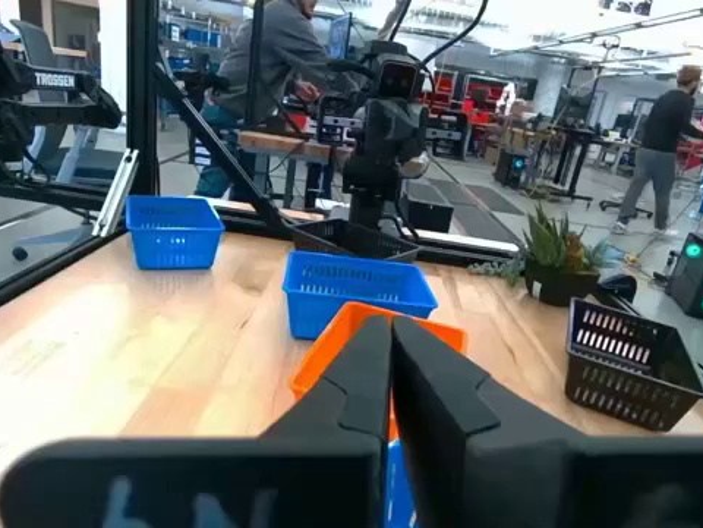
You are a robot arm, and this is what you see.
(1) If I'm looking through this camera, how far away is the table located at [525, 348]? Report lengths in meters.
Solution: It's 0.536 m away.
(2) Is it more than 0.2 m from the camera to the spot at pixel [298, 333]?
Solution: Yes
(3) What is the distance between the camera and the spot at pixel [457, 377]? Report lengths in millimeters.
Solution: The depth is 75 mm.
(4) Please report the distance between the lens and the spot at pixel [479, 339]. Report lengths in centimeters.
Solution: It's 53.8 cm away.
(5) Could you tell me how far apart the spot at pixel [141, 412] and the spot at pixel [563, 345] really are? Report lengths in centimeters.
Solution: Around 45.8 cm.
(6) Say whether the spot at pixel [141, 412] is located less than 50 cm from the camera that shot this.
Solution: Yes
